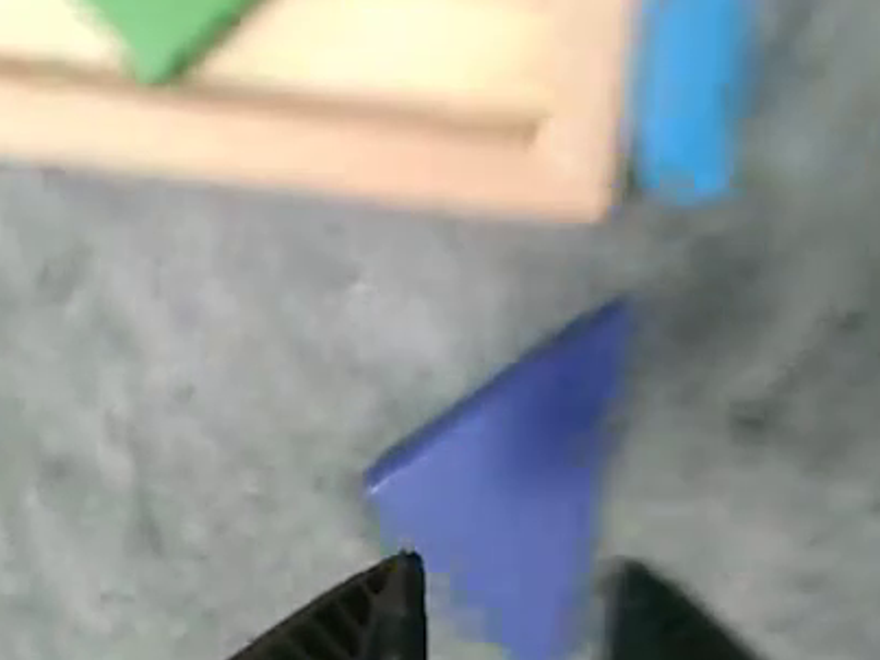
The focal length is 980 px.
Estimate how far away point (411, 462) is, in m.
0.149
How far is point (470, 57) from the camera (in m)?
0.127
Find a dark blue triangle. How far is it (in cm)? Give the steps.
Position in the image: (518, 488)
Opposite edges: (383, 457), (599, 493)
Size in pixels = sqrt((599 - 383)**2 + (493 - 457)**2) = 219 px
Actual size ~ 3.4 cm
Distance from the camera = focal length * actual size / size in pixels = 980 * 3.4 / 219 = 15.2 cm
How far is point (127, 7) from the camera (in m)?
0.120
